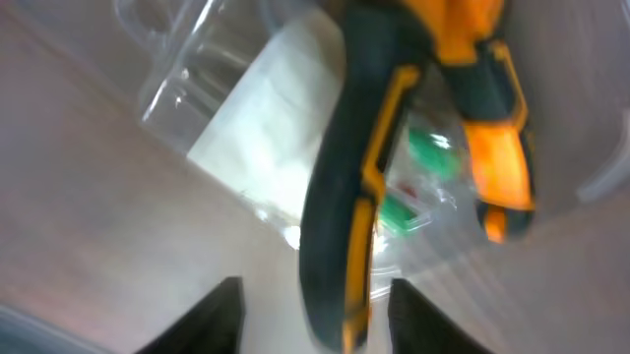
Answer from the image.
Pixel column 202, row 316 sits 2.7 inches from the camera.
Comparing how far pixel column 344, row 156 and pixel column 170, row 124 are from the camera, the farther is pixel column 170, row 124.
The photo places pixel column 53, row 40 at a depth of 5.0 inches.
